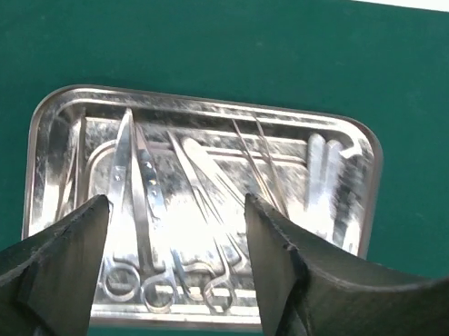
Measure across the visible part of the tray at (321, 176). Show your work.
Actual size ≈ 16.8 cm
Edge pixels: (184, 327), (210, 101)
Size in the image = √((210 - 184)² + (327 - 101)²) = 227 px
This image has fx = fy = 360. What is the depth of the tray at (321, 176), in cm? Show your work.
Depth = focal length · actual size / size in the image = 360 · 16.8 / 227 = 26.6 cm
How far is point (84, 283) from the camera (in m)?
0.11
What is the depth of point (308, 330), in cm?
7.0
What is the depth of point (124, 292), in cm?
25.4
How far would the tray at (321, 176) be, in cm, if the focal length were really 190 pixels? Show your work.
Depth = focal length · actual size / size in the image = 190 · 16.8 / 227 = 14.1 cm
